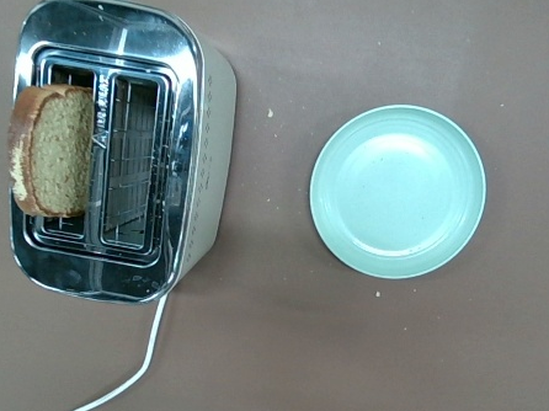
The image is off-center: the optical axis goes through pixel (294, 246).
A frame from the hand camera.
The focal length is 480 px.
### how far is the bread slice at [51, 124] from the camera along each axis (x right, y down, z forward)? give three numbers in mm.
(-184, -92, 359)

